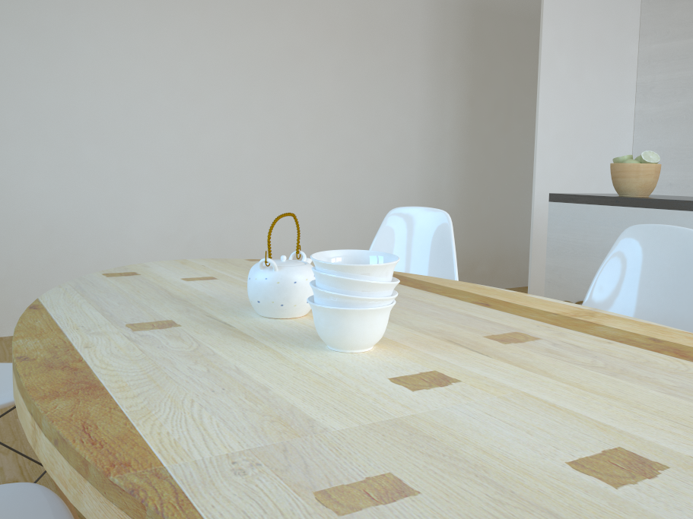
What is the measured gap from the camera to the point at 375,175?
525 centimetres

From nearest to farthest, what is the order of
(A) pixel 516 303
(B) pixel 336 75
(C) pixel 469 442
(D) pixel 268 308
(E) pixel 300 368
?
(C) pixel 469 442, (E) pixel 300 368, (D) pixel 268 308, (A) pixel 516 303, (B) pixel 336 75

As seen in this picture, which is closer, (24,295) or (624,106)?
(24,295)

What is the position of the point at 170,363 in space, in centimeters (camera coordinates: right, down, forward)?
(-27, 16, 104)

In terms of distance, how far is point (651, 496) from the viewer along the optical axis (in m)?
0.65

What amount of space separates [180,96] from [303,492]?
4094 millimetres

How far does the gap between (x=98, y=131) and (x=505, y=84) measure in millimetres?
3460

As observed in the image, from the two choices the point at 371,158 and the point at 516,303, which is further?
the point at 371,158

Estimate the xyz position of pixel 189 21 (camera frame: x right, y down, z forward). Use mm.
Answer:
(-1030, -1557, 4346)

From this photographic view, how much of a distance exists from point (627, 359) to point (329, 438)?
60 cm

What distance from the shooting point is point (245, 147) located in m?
4.66

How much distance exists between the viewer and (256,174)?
186 inches

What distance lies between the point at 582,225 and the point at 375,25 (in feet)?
9.22

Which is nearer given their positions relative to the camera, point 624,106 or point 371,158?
point 624,106

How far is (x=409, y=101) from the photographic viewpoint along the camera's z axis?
17.5 ft

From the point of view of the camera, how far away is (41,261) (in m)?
4.08

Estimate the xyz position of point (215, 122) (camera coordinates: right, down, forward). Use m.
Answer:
(-0.89, -0.93, 4.53)

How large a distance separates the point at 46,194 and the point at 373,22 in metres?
2.66

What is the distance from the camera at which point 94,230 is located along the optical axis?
422cm

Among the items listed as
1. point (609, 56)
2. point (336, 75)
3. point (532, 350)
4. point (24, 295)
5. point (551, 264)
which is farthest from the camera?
point (336, 75)

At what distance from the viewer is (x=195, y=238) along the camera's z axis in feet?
15.0

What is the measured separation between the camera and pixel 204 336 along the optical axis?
1215 millimetres

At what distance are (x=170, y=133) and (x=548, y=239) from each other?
2548 millimetres
